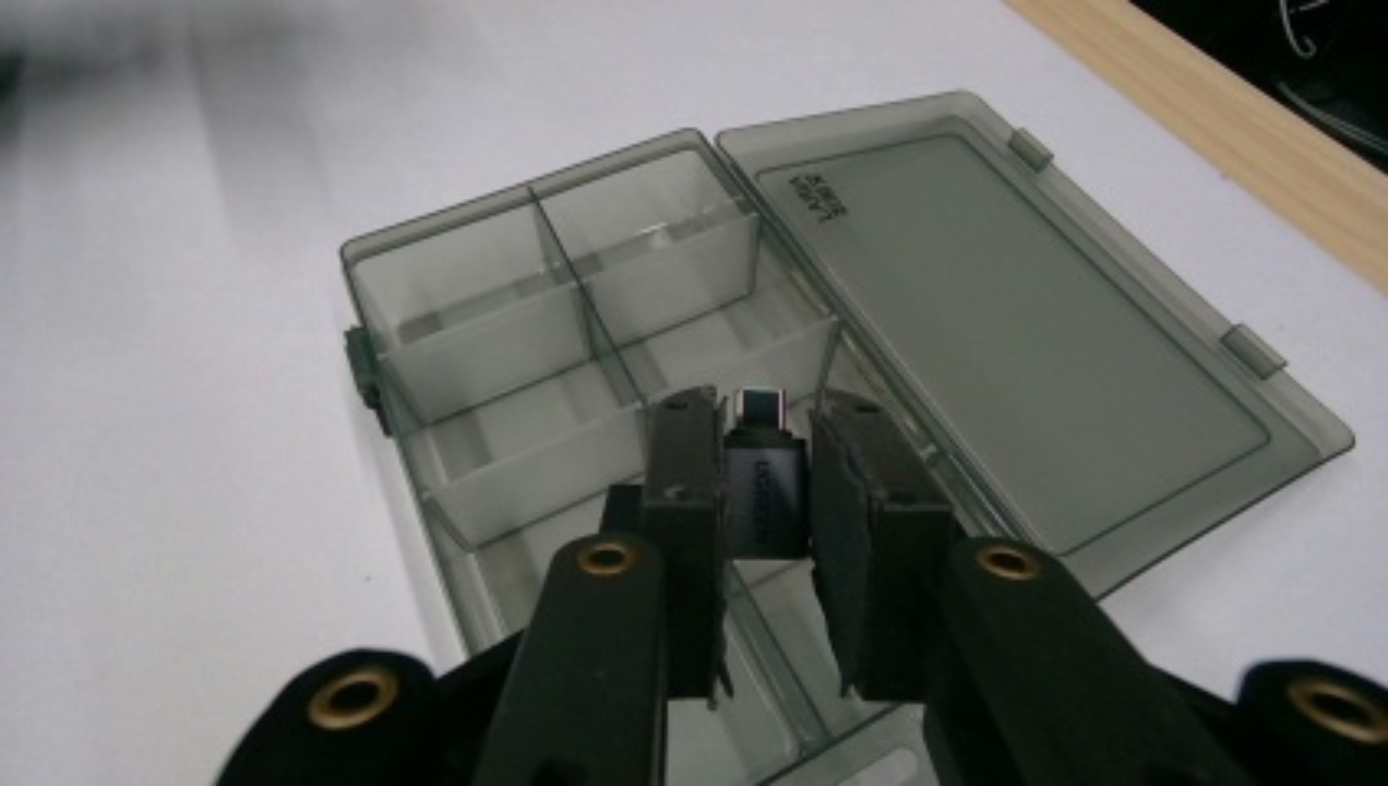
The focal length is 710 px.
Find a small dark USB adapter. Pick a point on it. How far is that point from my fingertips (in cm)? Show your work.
Where the fingertips would meet: pixel (748, 447), depth ≈ 11.2 cm
Small dark USB adapter: pixel (764, 450), depth ≈ 8.7 cm
Forward = object depth − fingertip depth = 8.7 − 11.2 = -2.5 cm
Right of the fingertips ≈ 0.0 cm
Down from the fingertips ≈ -0.1 cm
Straight-line distance = √(forward² + right² + down²) = √((-2.5)² + 0.0² + (-0.1)²) = 2.5 cm
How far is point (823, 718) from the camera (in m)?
0.162
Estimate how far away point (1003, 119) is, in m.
0.307
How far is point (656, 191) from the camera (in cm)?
26.3
